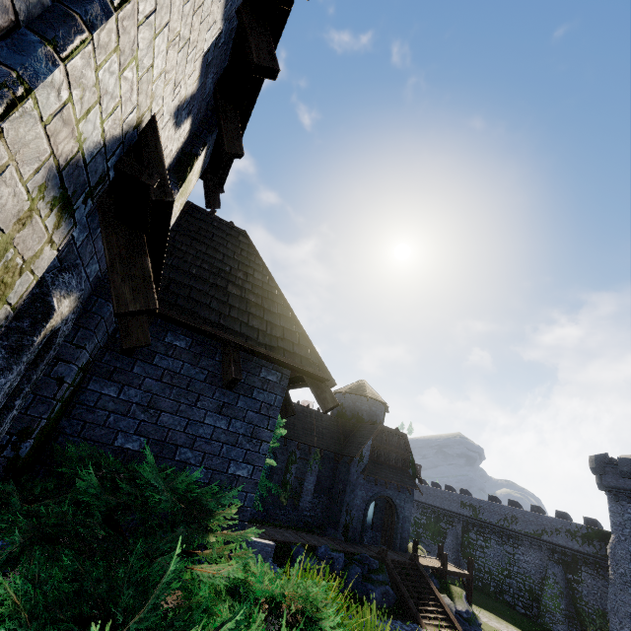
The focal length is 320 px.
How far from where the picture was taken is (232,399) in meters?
4.99

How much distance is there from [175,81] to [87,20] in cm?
126

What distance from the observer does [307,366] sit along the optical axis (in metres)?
5.22

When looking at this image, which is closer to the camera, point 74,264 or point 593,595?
point 74,264

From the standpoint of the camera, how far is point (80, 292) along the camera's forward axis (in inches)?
104

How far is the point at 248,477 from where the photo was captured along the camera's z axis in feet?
15.8

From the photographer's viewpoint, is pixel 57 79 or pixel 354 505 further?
pixel 354 505

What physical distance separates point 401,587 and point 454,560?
105ft

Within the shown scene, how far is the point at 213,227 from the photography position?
6969mm

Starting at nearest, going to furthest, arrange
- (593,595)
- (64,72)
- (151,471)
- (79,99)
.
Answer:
1. (64,72)
2. (79,99)
3. (151,471)
4. (593,595)

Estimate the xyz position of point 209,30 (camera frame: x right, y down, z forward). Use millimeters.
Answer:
(-839, -2258, 2496)

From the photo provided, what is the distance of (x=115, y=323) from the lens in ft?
14.2

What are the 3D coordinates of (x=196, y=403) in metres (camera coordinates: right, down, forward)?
(-1.78, 1.32, 4.73)

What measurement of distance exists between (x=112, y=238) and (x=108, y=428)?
2.92 m

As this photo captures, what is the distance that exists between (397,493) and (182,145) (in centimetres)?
2980

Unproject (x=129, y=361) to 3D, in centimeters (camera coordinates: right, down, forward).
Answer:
(-263, 65, 446)

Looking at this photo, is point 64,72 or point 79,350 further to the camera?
point 79,350

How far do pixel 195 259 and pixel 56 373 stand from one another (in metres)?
3.00

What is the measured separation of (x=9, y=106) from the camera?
1.02 m

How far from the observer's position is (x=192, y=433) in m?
4.61

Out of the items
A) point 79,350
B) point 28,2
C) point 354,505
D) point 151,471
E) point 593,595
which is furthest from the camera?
point 593,595

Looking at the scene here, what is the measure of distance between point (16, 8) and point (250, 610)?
3.93 meters

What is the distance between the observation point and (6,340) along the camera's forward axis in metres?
2.07
